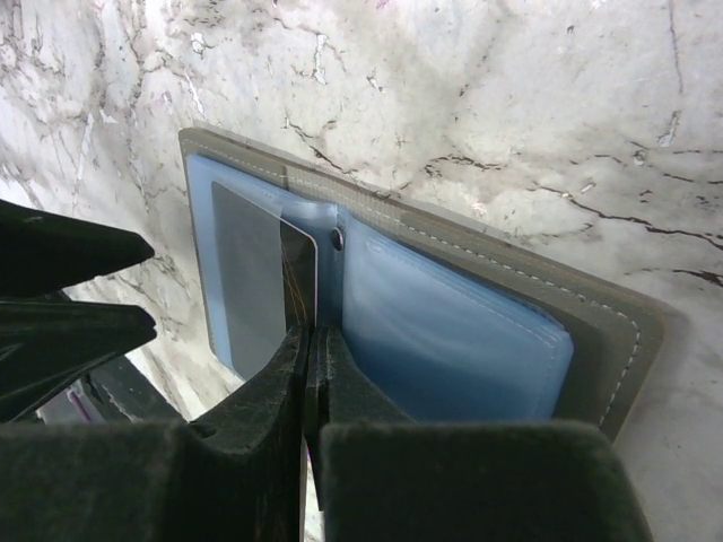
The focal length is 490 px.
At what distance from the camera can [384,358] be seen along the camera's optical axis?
0.13 meters

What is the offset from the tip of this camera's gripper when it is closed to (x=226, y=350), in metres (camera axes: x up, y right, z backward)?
(-0.014, -0.042, -0.053)

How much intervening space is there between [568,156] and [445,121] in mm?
27

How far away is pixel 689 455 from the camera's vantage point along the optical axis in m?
0.10

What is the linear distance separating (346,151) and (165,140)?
0.338ft

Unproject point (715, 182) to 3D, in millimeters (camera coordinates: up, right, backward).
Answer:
(14, 55, -78)

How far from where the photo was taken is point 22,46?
0.28m

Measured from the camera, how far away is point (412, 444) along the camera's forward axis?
0.110 feet

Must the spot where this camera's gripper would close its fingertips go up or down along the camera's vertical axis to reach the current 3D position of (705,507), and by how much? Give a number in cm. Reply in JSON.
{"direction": "down", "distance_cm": 2.6}

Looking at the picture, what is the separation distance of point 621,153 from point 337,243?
0.246ft

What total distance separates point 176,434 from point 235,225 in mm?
133

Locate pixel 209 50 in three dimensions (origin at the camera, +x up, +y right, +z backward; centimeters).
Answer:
(7.2, -4.9, -15.6)

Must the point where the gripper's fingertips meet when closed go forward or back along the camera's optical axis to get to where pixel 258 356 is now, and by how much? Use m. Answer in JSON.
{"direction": "forward", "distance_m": 0.032}

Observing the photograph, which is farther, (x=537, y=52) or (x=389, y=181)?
(x=389, y=181)

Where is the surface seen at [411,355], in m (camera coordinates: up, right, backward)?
(-0.021, 0.013, -0.125)

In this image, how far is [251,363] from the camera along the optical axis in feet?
0.61

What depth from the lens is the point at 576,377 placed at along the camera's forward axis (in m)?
0.10

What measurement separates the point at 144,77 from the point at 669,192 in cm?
18.7

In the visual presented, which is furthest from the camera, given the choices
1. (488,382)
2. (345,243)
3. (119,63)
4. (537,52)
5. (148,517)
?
(119,63)

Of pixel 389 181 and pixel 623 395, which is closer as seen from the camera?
pixel 623 395

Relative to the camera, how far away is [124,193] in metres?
0.24

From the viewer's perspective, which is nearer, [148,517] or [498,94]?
[148,517]

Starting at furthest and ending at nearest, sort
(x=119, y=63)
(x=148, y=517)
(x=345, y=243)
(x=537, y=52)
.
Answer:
1. (x=119, y=63)
2. (x=345, y=243)
3. (x=537, y=52)
4. (x=148, y=517)

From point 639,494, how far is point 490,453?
0.09 meters

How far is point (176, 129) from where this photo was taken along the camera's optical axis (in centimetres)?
18.6

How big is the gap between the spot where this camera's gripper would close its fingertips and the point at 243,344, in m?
0.05

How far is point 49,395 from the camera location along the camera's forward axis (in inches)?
6.11
